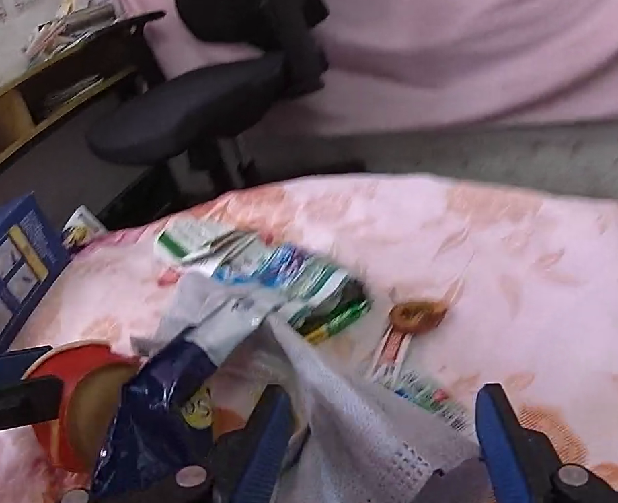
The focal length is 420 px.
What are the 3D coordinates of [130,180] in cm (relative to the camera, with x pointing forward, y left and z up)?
(142.5, 67.1, 27.3)

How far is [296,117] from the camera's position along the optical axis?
1.062 m

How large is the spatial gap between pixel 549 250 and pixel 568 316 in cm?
5.1

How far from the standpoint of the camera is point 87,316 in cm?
24.3

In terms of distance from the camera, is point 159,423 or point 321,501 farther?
point 159,423

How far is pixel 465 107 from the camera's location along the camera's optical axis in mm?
853

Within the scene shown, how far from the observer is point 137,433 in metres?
0.118

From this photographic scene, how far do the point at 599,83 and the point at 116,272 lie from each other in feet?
3.022

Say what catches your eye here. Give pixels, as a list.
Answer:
- grey mesh cloth (360, 458)
- wooden shelf (17, 108)

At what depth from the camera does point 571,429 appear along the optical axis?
0.379 ft

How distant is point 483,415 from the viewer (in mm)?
99

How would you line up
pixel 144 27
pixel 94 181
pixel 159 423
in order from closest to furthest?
pixel 159 423 → pixel 144 27 → pixel 94 181

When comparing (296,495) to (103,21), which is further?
(103,21)

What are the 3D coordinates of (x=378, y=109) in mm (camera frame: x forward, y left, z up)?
(959, -158, 349)

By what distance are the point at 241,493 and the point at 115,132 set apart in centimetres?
78.4

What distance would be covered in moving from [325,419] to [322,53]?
2.687ft

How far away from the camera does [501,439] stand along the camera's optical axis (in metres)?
0.083

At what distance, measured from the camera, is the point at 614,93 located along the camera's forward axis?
0.663m
